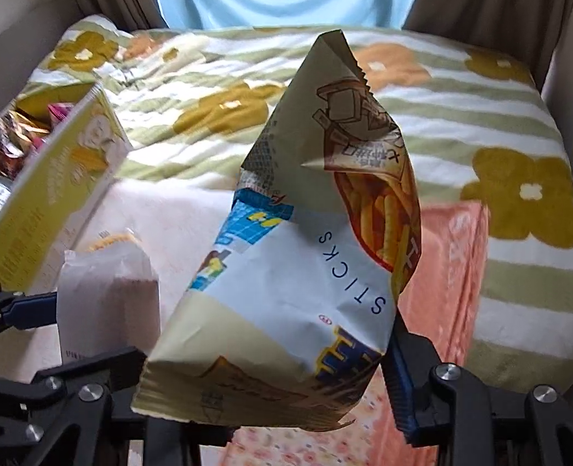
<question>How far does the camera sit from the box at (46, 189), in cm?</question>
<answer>29.7 cm</answer>
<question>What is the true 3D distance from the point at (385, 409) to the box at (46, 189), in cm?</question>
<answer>38.6 cm</answer>
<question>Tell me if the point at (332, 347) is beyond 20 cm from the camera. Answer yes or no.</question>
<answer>no</answer>
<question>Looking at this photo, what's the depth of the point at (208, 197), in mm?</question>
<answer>382 mm</answer>
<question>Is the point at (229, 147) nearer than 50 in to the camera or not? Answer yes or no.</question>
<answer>yes</answer>
